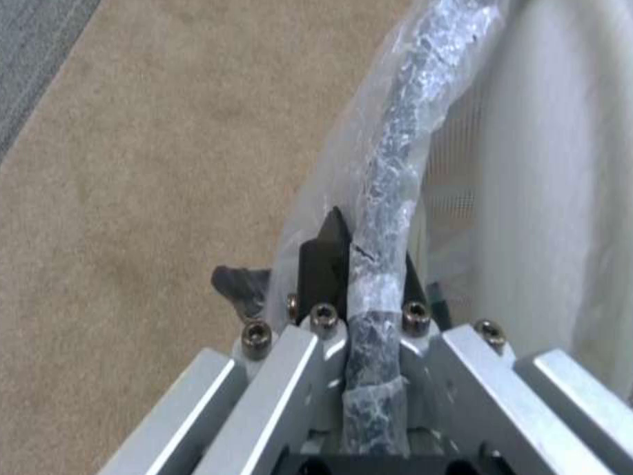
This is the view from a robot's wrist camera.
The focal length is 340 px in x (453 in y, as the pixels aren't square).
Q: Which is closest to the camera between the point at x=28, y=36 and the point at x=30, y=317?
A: the point at x=30, y=317
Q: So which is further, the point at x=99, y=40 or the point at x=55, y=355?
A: the point at x=99, y=40
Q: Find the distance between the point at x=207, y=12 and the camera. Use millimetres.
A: 693 mm
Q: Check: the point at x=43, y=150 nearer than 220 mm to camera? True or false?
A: false
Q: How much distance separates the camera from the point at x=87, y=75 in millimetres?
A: 585 mm
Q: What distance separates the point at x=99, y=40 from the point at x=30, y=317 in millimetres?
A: 402 mm
